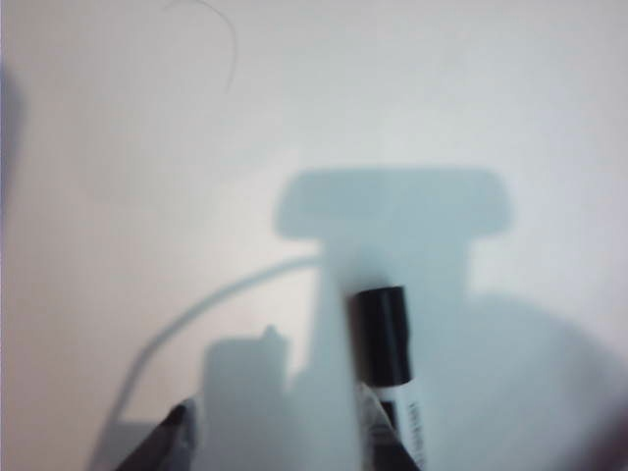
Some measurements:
Looking down the gripper's axis, the fingertips are behind the marker located at 383,304 by 5 cm.
To grasp the marker located at 383,304, the jaws have to slide right.
